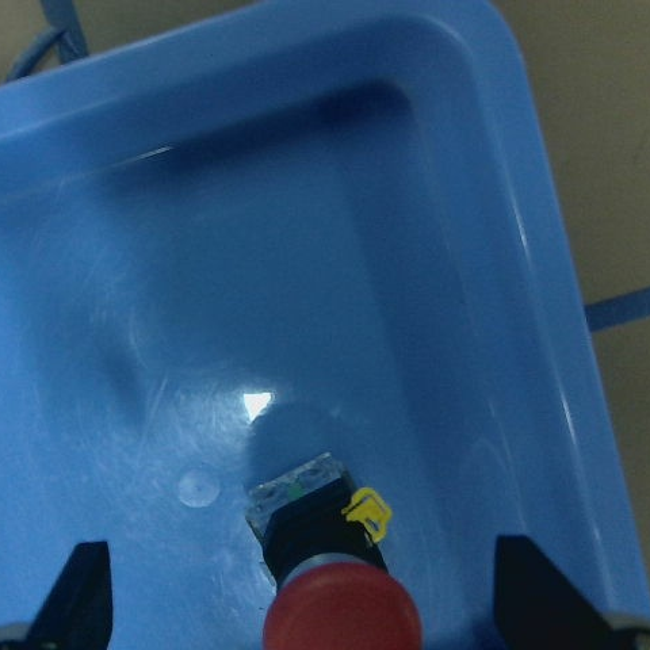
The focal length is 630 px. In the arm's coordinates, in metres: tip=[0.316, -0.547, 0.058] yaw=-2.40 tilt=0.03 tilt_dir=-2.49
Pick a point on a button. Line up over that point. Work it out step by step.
Button: pixel (333, 570)
Spot straight below the gripper: (297, 552)
Offset right in the picture ~ 0.007 m
Offset up in the picture ~ 0.000 m
Picture right, in the arm's axes = (cos(yaw), sin(yaw)) = (cos(-2.40), sin(-2.40)) = (-0.737, -0.675)
Picture up, in the arm's axes = (-sin(yaw), cos(yaw)) = (0.675, -0.737)
Move = offset right * picture right + offset up * picture up = 0.007 * (-0.737, -0.675) + 0.000 * (0.675, -0.737) = (-0.005, -0.005) m
Target = tip + move = (0.316, -0.547) + (-0.005, -0.005) = (0.311, -0.552) m
Distance to move = sqrt((-0.005)**2 + (-0.005)**2) = 0.007 m
Lined up to begin with (within 0.02 m)? 0.007 < 0.02, so yes
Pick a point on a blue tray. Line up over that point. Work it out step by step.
Blue tray: pixel (84, 271)
Spot straight below the gripper: (297, 552)
Offset right in the picture ~ -0.063 m
Offset up in the picture ~ 0.072 m
Picture right, in the arm's axes = (cos(yaw), sin(yaw)) = (cos(-2.40), sin(-2.40)) = (-0.737, -0.675)
Picture up, in the arm's axes = (-sin(yaw), cos(yaw)) = (0.675, -0.737)
Move = offset right * picture right + offset up * picture up = -0.063 * (-0.737, -0.675) + 0.072 * (0.675, -0.737) = (0.095, -0.011) m
Target = tip + move = (0.316, -0.547) + (0.095, -0.011) = (0.411, -0.558) m
Distance to move = sqrt(0.095**2 + (-0.011)**2) = 0.096 m
Lined up to begin with (within 0.02 m)? 0.096 >= 0.02, so no
